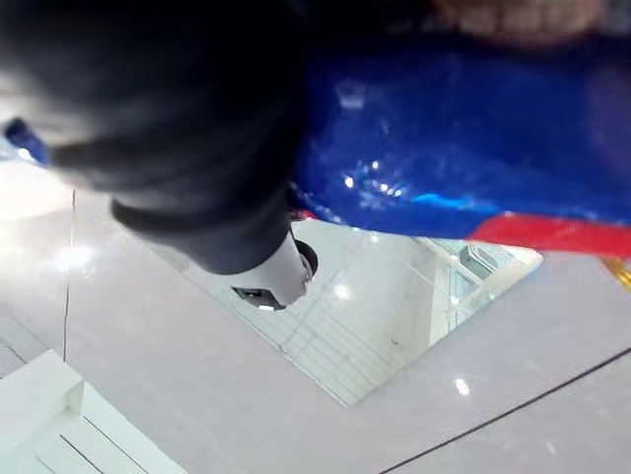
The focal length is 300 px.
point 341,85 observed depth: 65mm
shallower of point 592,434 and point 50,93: point 50,93
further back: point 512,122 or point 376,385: point 376,385
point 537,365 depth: 471mm
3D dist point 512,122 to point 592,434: 668mm
